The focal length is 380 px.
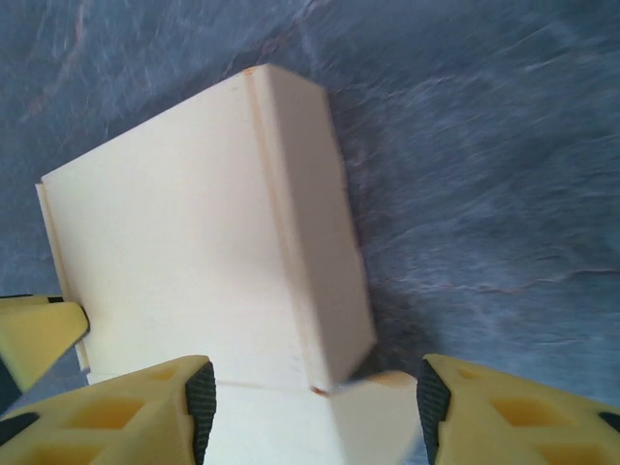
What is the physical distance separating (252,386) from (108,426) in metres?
0.068

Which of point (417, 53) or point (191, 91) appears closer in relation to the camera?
point (417, 53)

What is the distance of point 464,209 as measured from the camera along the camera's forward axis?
0.127 metres

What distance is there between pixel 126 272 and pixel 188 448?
0.351ft

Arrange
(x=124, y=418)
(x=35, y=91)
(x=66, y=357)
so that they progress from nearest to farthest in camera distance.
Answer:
(x=124, y=418), (x=35, y=91), (x=66, y=357)

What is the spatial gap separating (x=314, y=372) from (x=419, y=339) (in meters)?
0.045

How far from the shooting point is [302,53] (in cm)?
15.0

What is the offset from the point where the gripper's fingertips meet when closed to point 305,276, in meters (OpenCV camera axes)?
(-0.003, -0.020, 0.026)

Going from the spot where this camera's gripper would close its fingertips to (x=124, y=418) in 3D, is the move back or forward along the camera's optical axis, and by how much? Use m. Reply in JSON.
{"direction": "back", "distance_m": 0.023}

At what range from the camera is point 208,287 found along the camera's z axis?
0.454 feet

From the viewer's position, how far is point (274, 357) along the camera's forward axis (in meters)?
0.126

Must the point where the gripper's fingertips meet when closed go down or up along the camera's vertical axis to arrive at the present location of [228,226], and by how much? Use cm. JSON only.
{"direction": "up", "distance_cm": 3.6}

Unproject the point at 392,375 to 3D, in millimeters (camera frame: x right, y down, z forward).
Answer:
(31, 57, 148)

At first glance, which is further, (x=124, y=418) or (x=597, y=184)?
(x=597, y=184)

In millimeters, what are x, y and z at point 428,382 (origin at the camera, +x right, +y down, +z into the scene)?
(26, 34, 84)

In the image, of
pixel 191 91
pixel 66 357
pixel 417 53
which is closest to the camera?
pixel 417 53

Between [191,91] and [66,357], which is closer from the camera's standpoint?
[191,91]

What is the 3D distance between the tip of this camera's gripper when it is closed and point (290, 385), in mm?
36

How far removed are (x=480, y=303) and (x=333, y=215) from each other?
0.193ft

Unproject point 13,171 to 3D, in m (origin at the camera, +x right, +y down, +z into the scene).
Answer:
(-0.234, -0.045, 0.291)

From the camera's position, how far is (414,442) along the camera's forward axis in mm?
144

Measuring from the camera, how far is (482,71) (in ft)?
0.388

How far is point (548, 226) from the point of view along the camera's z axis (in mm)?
115

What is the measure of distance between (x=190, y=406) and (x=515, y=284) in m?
0.103

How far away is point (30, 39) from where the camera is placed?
25.1 cm

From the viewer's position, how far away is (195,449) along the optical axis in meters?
0.081
